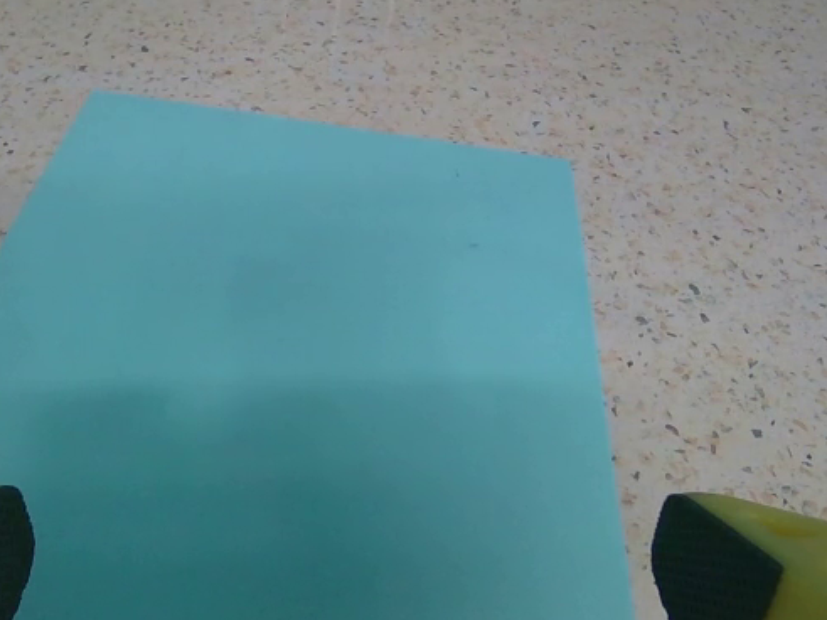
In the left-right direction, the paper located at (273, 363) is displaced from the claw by two centimetres left.
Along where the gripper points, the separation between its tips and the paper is nine centimetres.
